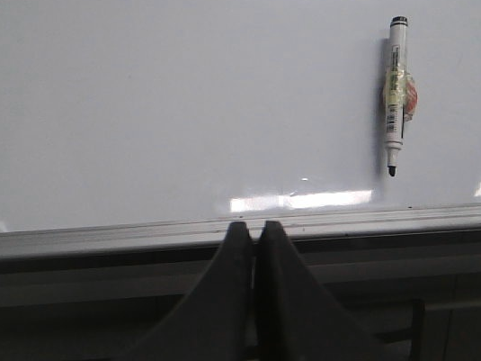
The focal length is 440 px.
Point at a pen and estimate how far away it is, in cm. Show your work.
Pixel: (395, 84)
Edge pixels: (393, 176), (396, 16)
Span in pixels = sqrt((396 - 393)^2 + (176 - 16)^2) = 160 px
Actual span: about 13.5 cm
Depth = focal length * actual span / span in pixels = 440 * 13.5 / 160 = 37.1 cm
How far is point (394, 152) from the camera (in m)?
0.35
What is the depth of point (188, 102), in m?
0.36
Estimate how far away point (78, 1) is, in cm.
37.4
